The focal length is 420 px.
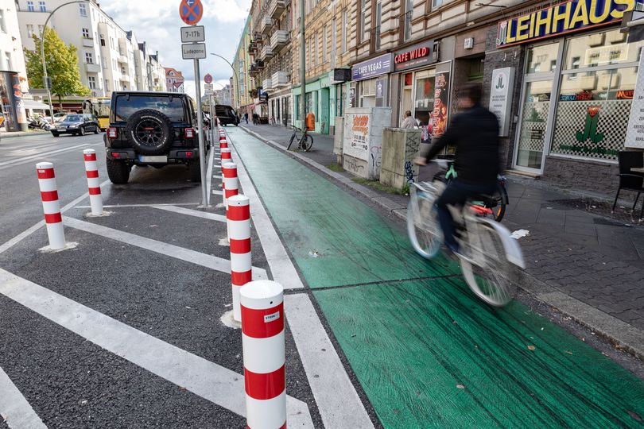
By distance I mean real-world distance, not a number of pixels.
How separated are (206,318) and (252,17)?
265 ft

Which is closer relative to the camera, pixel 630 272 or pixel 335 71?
pixel 630 272

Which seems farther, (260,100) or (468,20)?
(260,100)

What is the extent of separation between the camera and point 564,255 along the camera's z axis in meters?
4.87

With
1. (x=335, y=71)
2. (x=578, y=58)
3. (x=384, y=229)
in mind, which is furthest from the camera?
(x=335, y=71)

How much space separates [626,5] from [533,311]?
7.00 metres

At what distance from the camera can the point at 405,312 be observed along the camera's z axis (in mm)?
3586

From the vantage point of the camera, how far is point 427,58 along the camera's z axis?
14930 mm

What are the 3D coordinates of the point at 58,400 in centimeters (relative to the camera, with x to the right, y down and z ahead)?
(-156, 110, 249)

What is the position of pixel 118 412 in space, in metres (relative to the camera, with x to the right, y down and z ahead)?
(-1.16, 1.13, 2.39)

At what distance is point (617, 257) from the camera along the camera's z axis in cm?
480

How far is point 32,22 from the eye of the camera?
60562mm

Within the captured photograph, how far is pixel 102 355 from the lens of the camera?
2.94 meters

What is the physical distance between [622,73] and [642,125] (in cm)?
145

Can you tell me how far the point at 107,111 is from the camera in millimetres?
38969

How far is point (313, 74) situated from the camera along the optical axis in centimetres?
3262

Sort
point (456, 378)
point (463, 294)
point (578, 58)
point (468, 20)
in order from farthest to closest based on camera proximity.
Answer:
point (468, 20) > point (578, 58) > point (463, 294) > point (456, 378)

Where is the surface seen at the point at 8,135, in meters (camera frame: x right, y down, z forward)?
(-21.90, -5.52, 29.39)

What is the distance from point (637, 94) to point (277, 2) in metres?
40.2

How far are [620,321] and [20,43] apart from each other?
48818 millimetres

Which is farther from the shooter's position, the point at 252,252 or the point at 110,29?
the point at 110,29

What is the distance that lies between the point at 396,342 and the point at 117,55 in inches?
3363

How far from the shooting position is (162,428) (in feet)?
7.45
